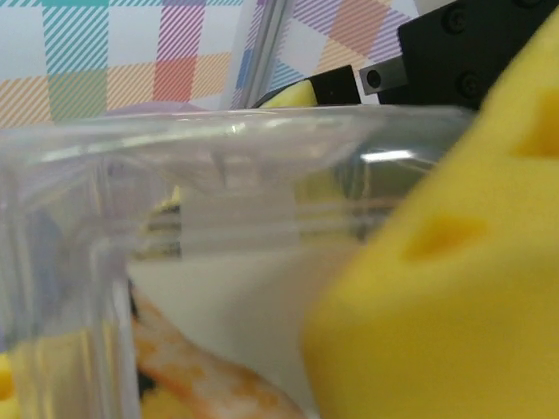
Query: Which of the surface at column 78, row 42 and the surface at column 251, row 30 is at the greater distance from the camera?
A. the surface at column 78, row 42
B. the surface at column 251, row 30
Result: B. the surface at column 251, row 30
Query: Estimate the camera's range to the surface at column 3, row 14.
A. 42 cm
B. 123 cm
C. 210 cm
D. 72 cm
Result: A. 42 cm
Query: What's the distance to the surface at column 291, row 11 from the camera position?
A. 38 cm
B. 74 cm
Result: B. 74 cm
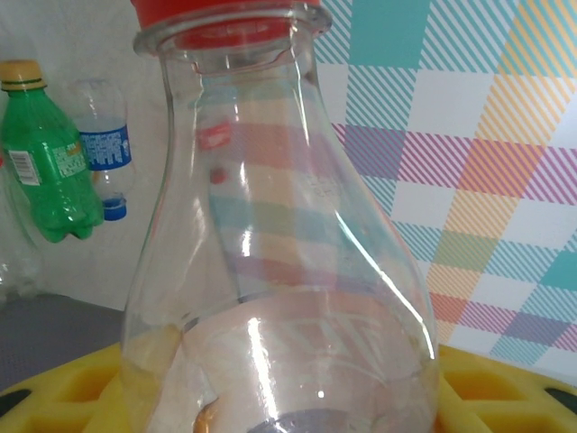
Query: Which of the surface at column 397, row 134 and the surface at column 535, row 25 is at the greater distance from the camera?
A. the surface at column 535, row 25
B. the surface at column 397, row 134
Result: B. the surface at column 397, row 134
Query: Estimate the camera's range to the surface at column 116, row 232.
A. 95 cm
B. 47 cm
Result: B. 47 cm
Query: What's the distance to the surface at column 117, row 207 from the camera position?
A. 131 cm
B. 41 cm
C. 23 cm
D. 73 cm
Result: B. 41 cm
